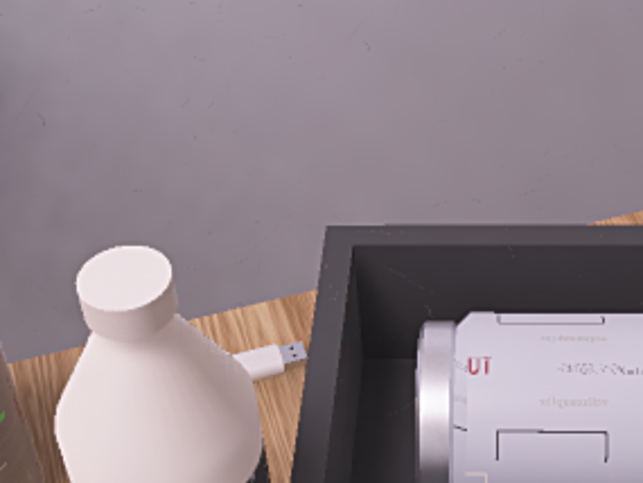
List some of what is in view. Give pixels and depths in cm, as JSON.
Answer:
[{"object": "jar", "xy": [542, 423], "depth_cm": 56.3}]

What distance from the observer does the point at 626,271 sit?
2.140 feet

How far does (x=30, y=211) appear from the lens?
1078 mm

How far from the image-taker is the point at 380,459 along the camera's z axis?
2.152 ft

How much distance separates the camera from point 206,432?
0.480 metres

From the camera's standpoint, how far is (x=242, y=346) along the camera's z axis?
721 mm

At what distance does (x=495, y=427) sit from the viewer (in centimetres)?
56.5
